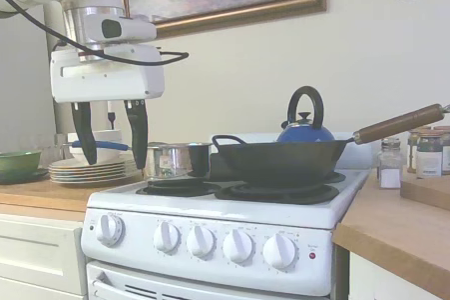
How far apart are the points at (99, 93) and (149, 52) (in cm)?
10.1
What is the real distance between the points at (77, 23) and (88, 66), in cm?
6.5
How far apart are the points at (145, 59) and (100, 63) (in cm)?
8.3
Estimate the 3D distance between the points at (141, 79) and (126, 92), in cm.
3.4
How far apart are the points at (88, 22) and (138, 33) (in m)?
0.069
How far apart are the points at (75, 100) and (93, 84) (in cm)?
5.0
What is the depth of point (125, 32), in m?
0.507
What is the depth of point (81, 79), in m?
0.584
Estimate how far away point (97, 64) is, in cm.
56.5
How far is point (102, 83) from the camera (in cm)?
56.5
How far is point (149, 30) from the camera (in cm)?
53.7
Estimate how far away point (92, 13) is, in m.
0.525
